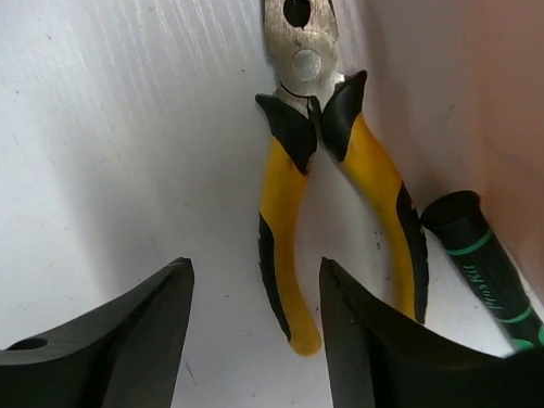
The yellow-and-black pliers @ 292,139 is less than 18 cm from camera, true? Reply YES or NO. YES
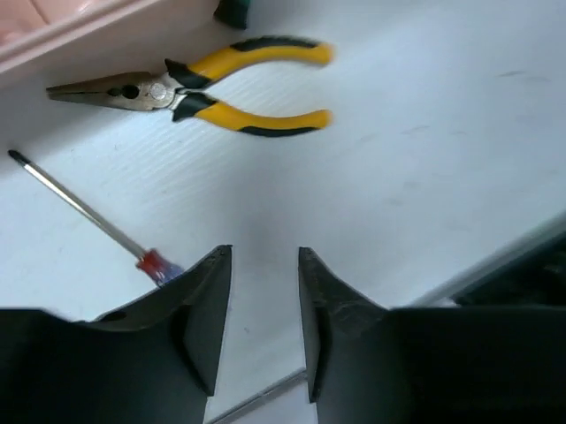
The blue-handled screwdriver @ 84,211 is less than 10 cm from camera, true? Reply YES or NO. NO
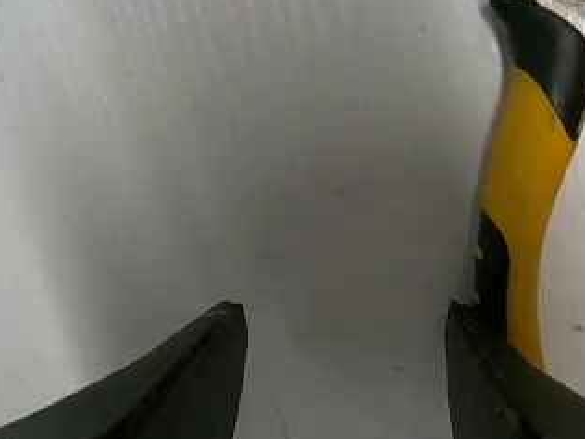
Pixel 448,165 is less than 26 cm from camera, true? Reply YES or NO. YES
